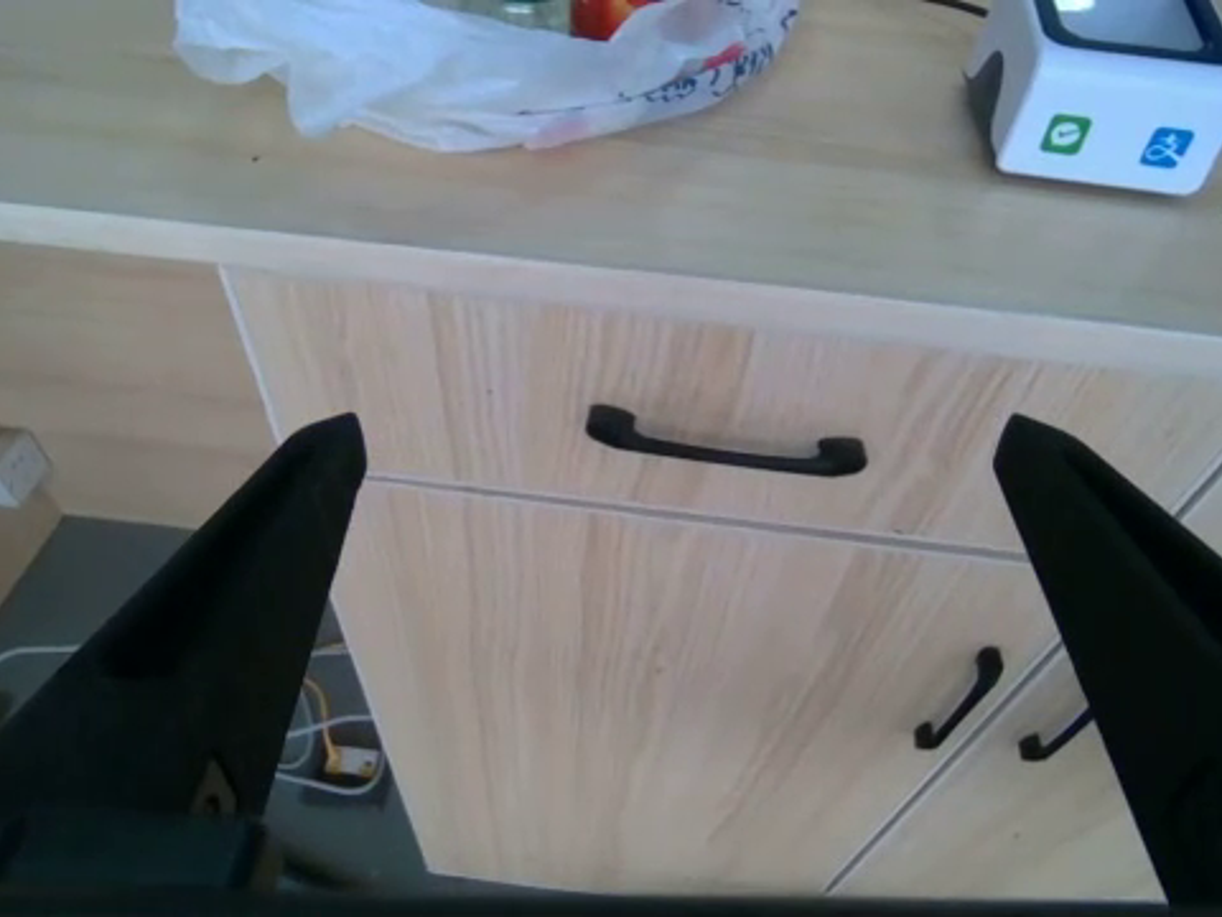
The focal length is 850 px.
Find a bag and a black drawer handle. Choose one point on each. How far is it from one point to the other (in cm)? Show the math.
Bag: at (454, 80), depth ~ 32.8 cm
Black drawer handle: at (991, 666), depth ~ 49.0 cm
Gap in the image plane ~ 38.0 cm
Depth gap = 49.0 - 32.8 = 16.2 cm
Total distance = sqrt(gap in the image plane**2 + depth gap**2) = sqrt(38.0**2 + 16.2**2) = 41.3 cm
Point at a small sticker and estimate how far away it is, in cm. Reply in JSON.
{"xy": [1070, 126], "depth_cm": 36.7}
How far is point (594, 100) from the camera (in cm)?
35.5
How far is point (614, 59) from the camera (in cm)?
34.3
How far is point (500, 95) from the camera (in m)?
0.337
